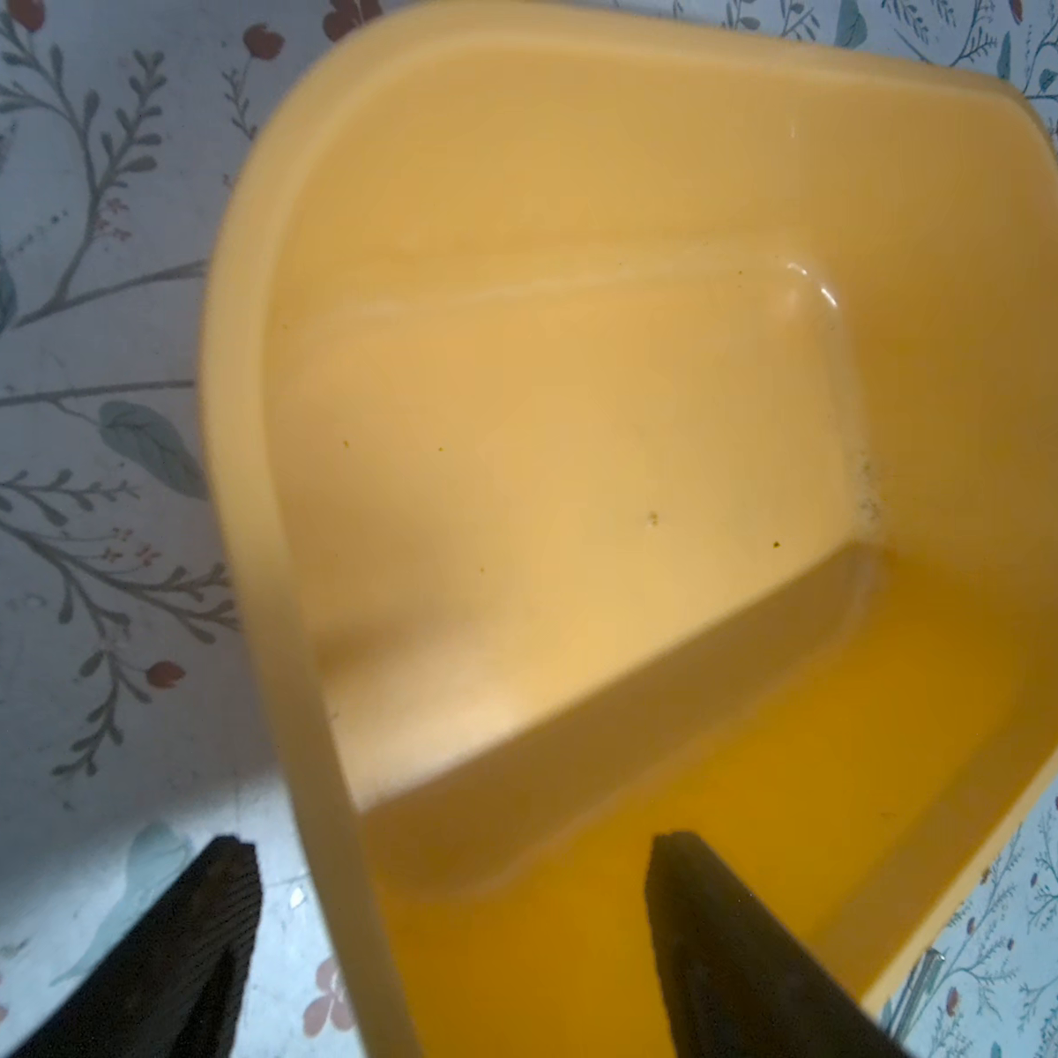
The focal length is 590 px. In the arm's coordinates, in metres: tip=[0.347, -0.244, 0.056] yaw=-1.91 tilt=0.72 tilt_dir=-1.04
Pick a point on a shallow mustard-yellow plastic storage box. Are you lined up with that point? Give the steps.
Shallow mustard-yellow plastic storage box: pixel (650, 409)
Going straight down, the gripper lands at: (365, 793)
Error right in the image ≈ 0.083 m
Error up in the image ≈ 0.086 m
Image right, in the arm's axes = (cos(yaw), sin(yaw)) = (cos(-1.91), sin(-1.91)) = (-0.333, -0.943)
Image up, in the arm's axes = (-sin(yaw), cos(yaw)) = (0.943, -0.333)
Move = error right * image right + error up * image up = 0.083 * (-0.333, -0.943) + 0.086 * (0.943, -0.333) = (0.053, -0.107) m
Target = tip + move = (0.347, -0.244) + (0.053, -0.107) = (0.400, -0.351) m
Distance to move = sqrt(0.053^2 + (-0.107)^2) = 0.119 m
Lined up (within 0.02 m)? 0.119 >= 0.02, so no
